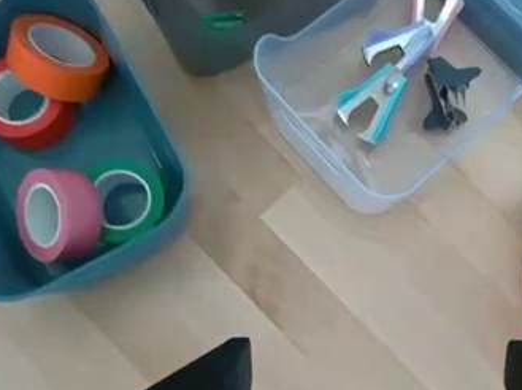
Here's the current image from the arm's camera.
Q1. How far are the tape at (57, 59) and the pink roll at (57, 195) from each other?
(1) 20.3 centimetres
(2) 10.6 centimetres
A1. 2

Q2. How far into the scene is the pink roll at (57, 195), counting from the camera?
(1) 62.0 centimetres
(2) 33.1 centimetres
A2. 2

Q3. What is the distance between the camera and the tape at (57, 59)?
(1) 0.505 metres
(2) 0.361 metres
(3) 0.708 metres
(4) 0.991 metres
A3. 2

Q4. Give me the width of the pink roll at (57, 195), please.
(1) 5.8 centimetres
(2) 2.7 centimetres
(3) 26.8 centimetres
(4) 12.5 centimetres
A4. 1

